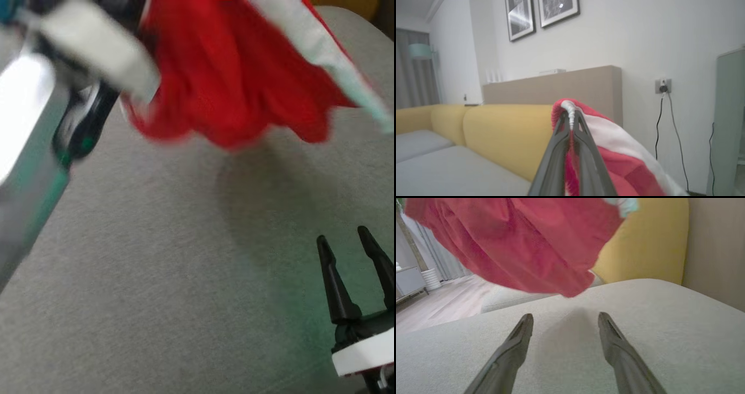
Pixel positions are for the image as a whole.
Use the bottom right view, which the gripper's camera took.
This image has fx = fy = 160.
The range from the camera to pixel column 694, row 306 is 0.335 m.
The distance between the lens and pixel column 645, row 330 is 0.280 m.
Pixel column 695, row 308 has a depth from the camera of 0.325 m.
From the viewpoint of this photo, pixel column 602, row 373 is 0.215 m away.
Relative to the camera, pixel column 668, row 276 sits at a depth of 0.688 m.
